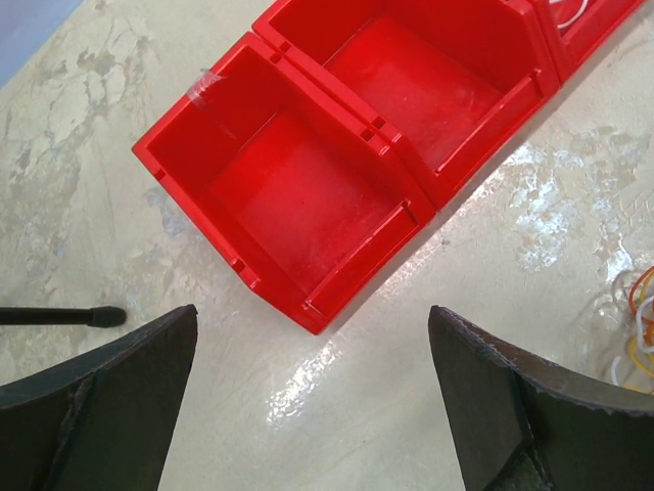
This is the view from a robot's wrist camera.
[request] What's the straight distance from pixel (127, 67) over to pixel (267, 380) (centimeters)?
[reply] 34.0 cm
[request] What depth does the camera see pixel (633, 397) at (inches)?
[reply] 2.7 in
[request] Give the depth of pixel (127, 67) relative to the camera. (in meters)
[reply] 0.400 m
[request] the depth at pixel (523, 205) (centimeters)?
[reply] 29.2 cm
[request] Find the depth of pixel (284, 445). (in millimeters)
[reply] 293 mm
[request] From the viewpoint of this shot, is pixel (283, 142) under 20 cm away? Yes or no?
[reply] No
